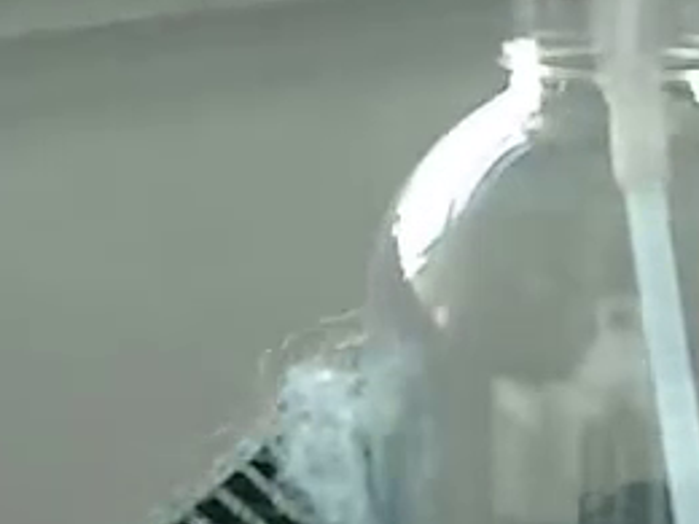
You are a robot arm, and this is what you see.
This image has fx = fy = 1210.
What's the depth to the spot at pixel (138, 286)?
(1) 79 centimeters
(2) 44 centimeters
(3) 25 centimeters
(2)

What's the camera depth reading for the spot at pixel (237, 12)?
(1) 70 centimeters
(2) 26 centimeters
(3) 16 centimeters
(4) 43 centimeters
(4)

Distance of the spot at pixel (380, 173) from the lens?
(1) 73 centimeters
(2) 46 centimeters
(2)

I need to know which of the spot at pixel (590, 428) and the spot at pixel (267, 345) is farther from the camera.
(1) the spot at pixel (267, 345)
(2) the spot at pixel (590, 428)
(1)

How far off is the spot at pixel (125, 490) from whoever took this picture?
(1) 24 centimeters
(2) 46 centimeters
(2)

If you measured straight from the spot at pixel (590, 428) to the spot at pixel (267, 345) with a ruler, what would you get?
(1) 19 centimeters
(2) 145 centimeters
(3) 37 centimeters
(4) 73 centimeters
(3)

